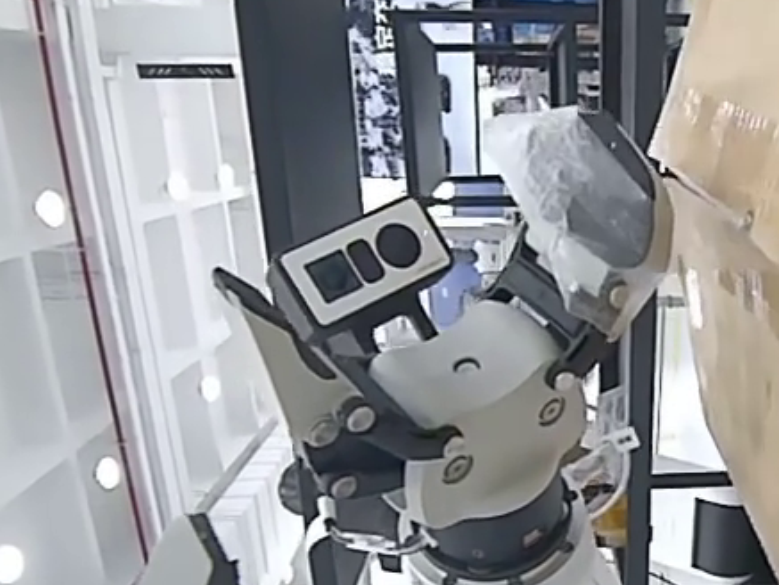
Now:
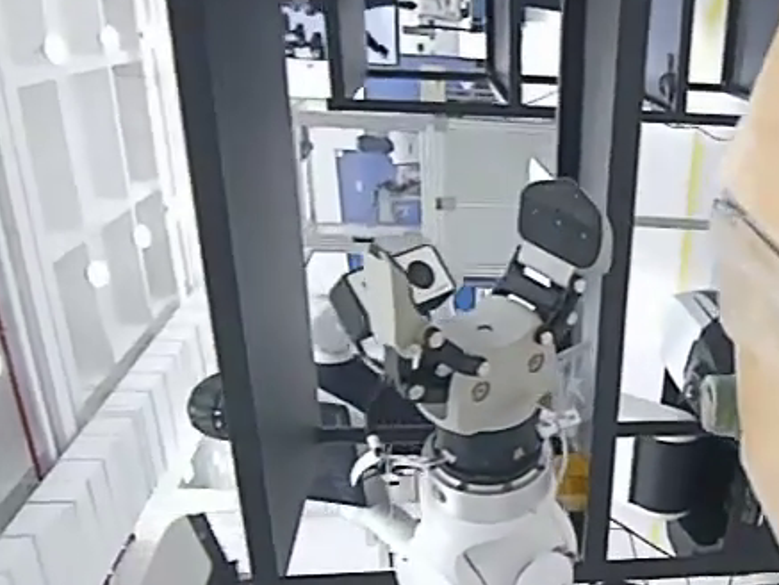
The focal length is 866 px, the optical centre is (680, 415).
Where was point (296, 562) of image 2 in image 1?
out of view
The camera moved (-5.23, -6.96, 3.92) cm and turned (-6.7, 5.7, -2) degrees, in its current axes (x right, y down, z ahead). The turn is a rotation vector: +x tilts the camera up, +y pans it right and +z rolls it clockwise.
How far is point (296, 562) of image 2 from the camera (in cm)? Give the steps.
In image 1: out of view, so can't triangulate
Depth ~ 85.0 cm
